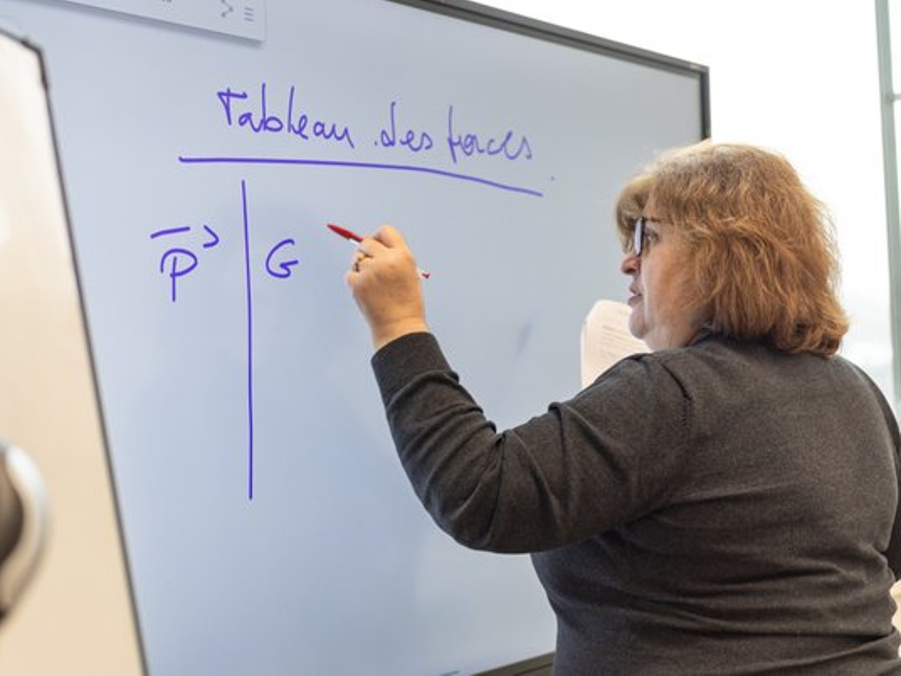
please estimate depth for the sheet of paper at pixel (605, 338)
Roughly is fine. 213 centimeters
